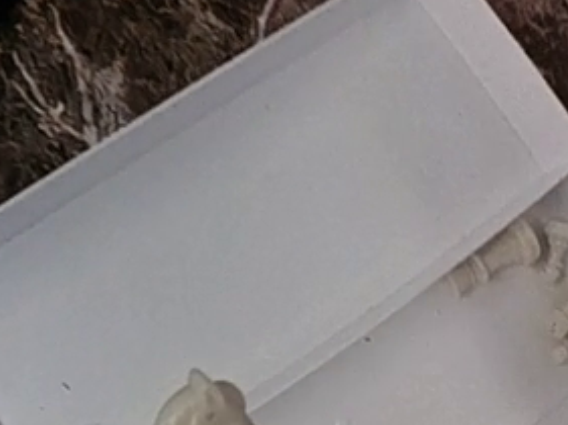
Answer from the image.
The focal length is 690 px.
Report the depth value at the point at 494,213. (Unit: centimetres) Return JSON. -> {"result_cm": 27.5}
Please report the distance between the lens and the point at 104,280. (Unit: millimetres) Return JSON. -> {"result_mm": 251}
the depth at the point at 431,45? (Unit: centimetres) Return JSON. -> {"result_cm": 28.4}
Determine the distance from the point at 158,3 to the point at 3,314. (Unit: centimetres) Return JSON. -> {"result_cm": 14.1}
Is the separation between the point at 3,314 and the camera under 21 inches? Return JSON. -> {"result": true}
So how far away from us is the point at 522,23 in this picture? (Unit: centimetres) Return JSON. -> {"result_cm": 29.5}
